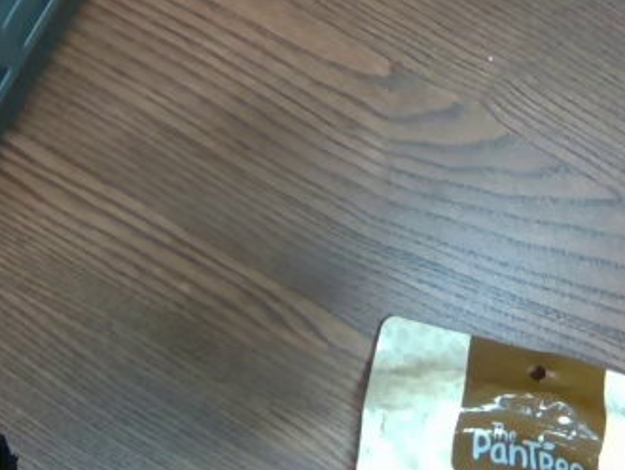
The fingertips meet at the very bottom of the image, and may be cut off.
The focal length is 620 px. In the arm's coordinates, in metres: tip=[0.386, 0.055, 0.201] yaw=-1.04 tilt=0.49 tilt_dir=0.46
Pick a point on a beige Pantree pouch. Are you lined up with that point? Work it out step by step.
Beige Pantree pouch: at (519, 438)
Spot straight below the gripper: (308, 332)
Offset right in the picture ≈ 0.097 m
Offset up in the picture ≈ -0.046 m
Picture right, in the arm's axes = (cos(yaw), sin(yaw)) = (cos(-1.04), sin(-1.04)) = (0.506, -0.862)
Picture up, in the arm's axes = (-sin(yaw), cos(yaw)) = (0.862, 0.506)
Move = offset right × picture right + offset up × picture up = 0.097 × (0.506, -0.862) + (-0.046) × (0.862, 0.506) = (0.009, -0.107) m
Goal = tip + move = (0.386, 0.055) + (0.009, -0.107) = (0.395, -0.052) m
Length of the move = √(0.009² + (-0.107)²) = 0.107 m
Lined up (within 0.02 m)? 0.107 ≥ 0.02, so no
